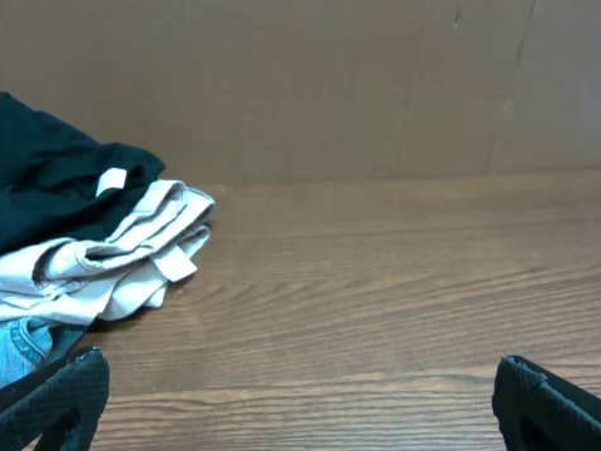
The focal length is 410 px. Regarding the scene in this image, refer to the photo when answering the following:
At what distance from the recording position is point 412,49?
0.53m

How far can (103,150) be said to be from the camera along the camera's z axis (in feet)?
1.51

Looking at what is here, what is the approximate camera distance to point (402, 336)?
1.120 ft

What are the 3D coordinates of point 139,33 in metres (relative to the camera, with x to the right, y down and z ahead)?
(-0.196, -0.234, 0.494)

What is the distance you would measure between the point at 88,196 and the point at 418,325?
333 millimetres

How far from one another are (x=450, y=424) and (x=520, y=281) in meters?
0.20

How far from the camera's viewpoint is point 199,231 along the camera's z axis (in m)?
0.48

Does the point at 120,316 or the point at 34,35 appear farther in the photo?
the point at 34,35

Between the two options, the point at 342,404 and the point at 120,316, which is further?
the point at 120,316

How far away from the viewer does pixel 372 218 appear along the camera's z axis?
20.54 inches

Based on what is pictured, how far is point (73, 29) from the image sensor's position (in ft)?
1.59

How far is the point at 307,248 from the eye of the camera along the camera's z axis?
460 millimetres

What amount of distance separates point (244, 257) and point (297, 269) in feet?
0.20

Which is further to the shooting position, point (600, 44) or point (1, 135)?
point (600, 44)

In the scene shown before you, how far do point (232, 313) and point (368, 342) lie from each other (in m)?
0.12

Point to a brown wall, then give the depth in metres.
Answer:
[303,88], 0.548 metres

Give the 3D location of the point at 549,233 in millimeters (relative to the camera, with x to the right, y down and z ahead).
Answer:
(300, 10, 485)

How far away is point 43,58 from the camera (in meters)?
0.50
